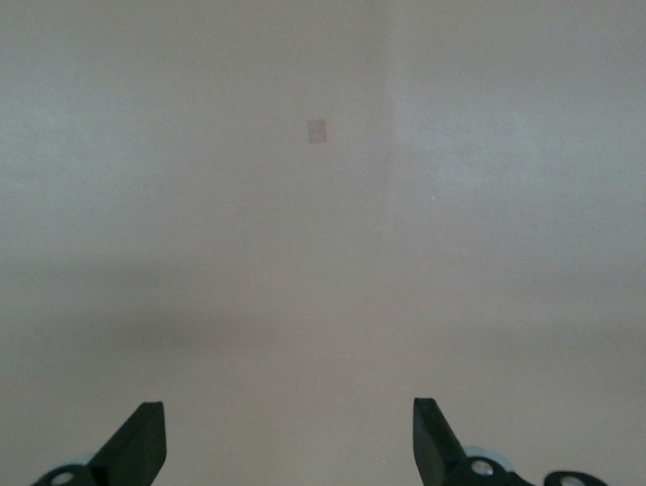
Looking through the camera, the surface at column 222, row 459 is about 0.593 m away.
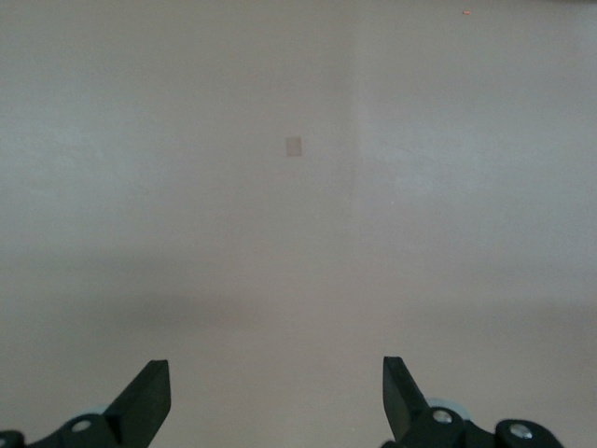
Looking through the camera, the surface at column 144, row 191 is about 0.554 m away.
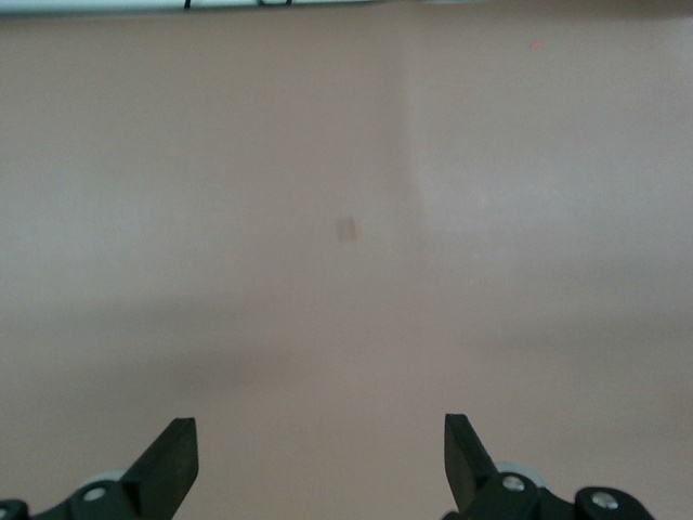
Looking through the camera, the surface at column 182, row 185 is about 0.530 m away.
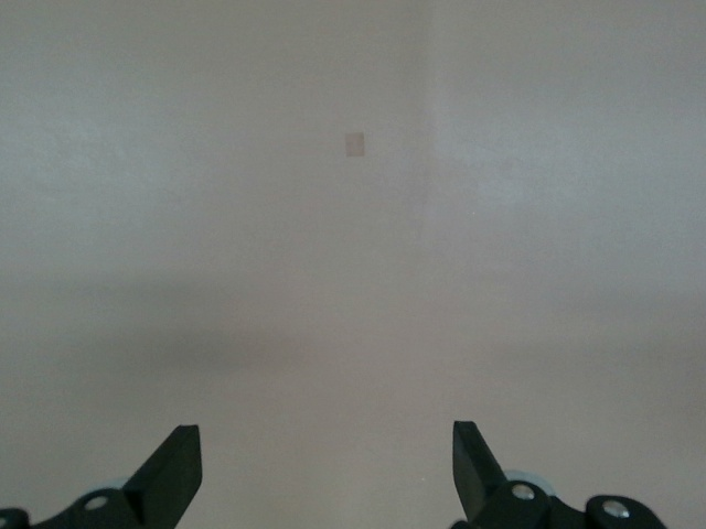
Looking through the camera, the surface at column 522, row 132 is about 0.552 m away.
